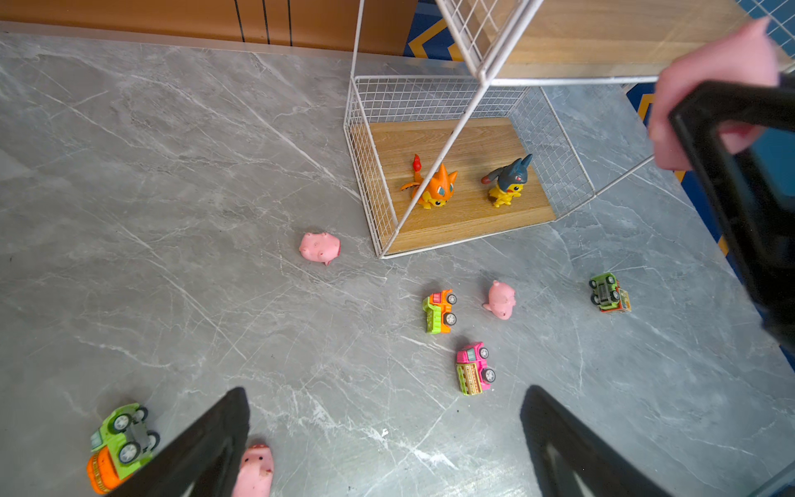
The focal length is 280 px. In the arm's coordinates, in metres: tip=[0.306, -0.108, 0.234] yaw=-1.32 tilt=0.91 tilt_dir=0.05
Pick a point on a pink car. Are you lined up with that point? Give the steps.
Pink car: pixel (476, 375)
Spot straight below the gripper: (332, 387)
Gap right in the picture ≈ 0.153 m
Gap up in the picture ≈ 0.009 m
Picture right, in the arm's axes = (cos(yaw), sin(yaw)) = (cos(-1.32), sin(-1.32)) = (0.248, -0.969)
Picture up, in the arm's axes = (-sin(yaw), cos(yaw)) = (0.969, 0.248)
Move = gap right · picture right + gap up · picture up = 0.153 · (0.248, -0.969) + 0.009 · (0.969, 0.248) = (0.047, -0.146) m
New position = tip + move = (0.306, -0.108) + (0.047, -0.146) = (0.353, -0.254) m
Distance to move = √(0.047² + (-0.146)²) = 0.153 m
Lined up (within 0.02 m)? 0.153 ≥ 0.02, so no
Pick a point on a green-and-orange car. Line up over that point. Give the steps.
Green-and-orange car: pixel (122, 440)
Spot straight below the gripper: (332, 387)
Gap right in the picture ≈ -0.161 m
Gap up in the picture ≈ -0.031 m
Picture right, in the arm's axes = (cos(yaw), sin(yaw)) = (cos(-1.32), sin(-1.32)) = (0.248, -0.969)
Picture up, in the arm's axes = (-sin(yaw), cos(yaw)) = (0.969, 0.248)
Move = gap right · picture right + gap up · picture up = -0.161 · (0.248, -0.969) + (-0.031) · (0.969, 0.248) = (-0.070, 0.148) m
New position = tip + move = (0.306, -0.108) + (-0.070, 0.148) = (0.236, 0.040) m
Distance to move = √((-0.070)² + 0.148²) = 0.164 m
Lined up to begin with (within 0.02 m)? 0.164 ≥ 0.02, so no
